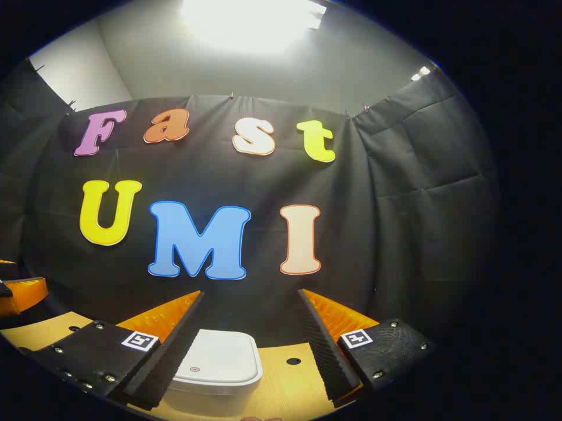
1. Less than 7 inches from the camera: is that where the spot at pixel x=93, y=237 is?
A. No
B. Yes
A
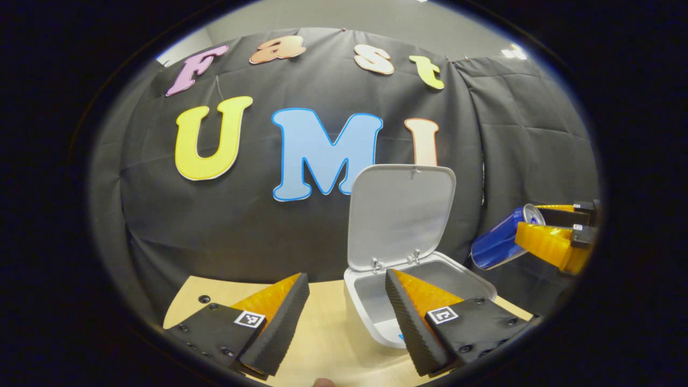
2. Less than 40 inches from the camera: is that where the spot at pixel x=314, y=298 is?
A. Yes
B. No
A
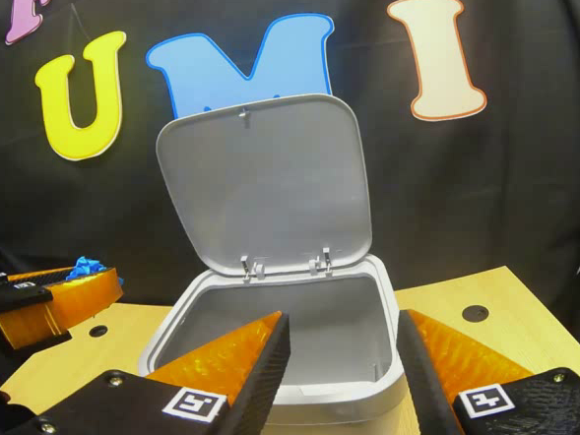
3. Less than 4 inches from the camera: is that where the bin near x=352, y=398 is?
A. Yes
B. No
B
